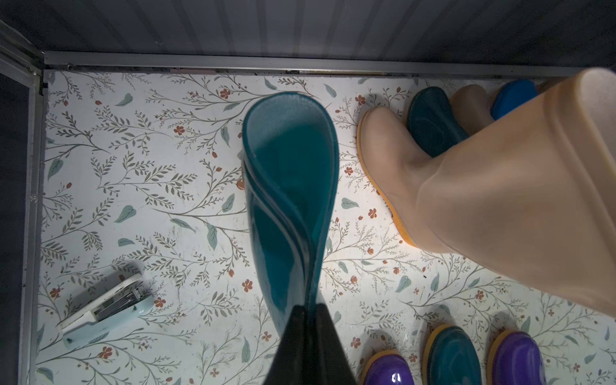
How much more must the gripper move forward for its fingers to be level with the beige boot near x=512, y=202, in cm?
For the fingertips to be even with the beige boot near x=512, y=202, the arm must advance 9.6 centimetres.
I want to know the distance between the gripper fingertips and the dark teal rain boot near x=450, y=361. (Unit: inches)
The distance from the fingertips to the dark teal rain boot near x=450, y=361 is 14.6 inches.
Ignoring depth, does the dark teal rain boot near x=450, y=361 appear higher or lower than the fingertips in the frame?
The dark teal rain boot near x=450, y=361 is lower in the frame.
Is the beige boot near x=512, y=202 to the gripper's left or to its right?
Relative to the end effector, the beige boot near x=512, y=202 falls on the right.
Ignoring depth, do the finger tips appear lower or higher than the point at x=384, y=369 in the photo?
In the photo, the finger tips appear higher than the point at x=384, y=369.
